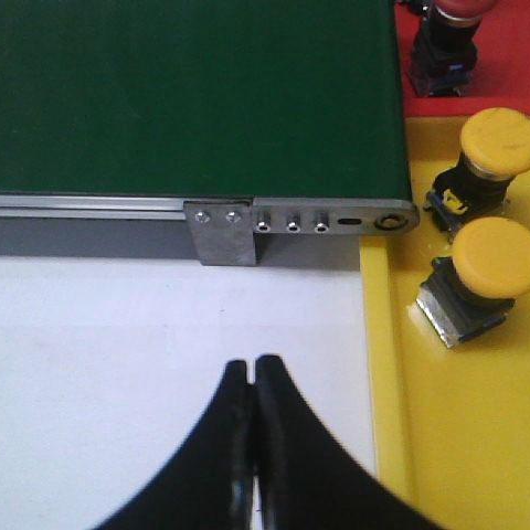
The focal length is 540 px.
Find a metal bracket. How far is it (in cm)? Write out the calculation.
Position in the image: (220, 225)
Endpoints: (192, 233), (252, 233)
Span in the image = 252 - 192 = 60 px
Physical span ~ 3.2 cm
Distance from the camera = focal length * physical span / span in the image = 540 * 3.2 / 60 = 28.8 cm
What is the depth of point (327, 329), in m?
0.306
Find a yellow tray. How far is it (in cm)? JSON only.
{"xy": [487, 447], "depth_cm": 27.3}
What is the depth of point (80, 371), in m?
0.302
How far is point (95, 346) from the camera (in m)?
0.308
